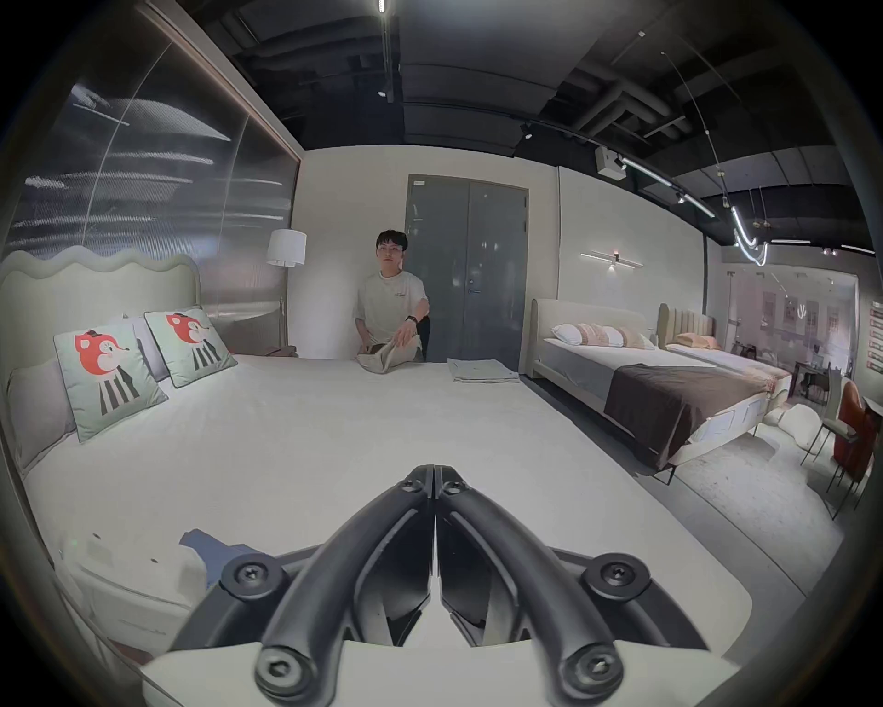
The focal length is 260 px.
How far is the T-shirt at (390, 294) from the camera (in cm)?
158.7
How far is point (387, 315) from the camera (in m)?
1.53
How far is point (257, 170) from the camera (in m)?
1.62
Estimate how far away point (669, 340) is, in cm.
306.2
